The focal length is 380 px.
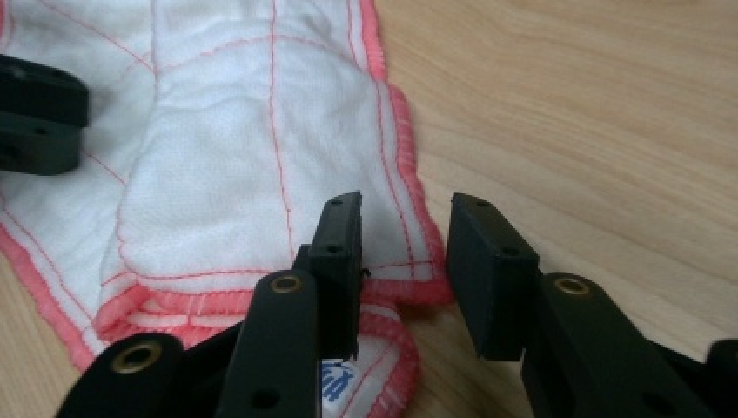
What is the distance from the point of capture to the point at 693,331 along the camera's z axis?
93 millimetres

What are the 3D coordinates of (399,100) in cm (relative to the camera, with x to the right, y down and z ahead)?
(1.2, -4.1, 14.2)

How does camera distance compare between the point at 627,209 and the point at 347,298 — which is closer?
the point at 347,298

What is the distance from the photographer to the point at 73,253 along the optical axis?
12.7 centimetres

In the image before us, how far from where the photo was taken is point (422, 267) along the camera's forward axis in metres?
0.096

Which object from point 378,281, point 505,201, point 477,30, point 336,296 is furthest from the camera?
point 477,30

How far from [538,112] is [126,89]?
0.179 m

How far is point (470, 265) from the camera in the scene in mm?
81

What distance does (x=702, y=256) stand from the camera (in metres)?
0.100

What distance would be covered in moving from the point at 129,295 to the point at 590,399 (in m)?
0.112

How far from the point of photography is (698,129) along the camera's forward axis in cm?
11.6

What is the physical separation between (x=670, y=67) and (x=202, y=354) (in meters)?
0.163

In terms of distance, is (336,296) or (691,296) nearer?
(336,296)

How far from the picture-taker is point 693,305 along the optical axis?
95 millimetres

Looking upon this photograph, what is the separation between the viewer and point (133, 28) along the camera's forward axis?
0.190 metres

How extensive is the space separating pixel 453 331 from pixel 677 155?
8.7cm

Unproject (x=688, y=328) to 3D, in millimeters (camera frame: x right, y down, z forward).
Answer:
(80, 30, 94)

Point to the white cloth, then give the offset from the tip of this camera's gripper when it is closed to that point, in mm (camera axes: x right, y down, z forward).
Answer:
[227,175], offset (-53, -19, 5)
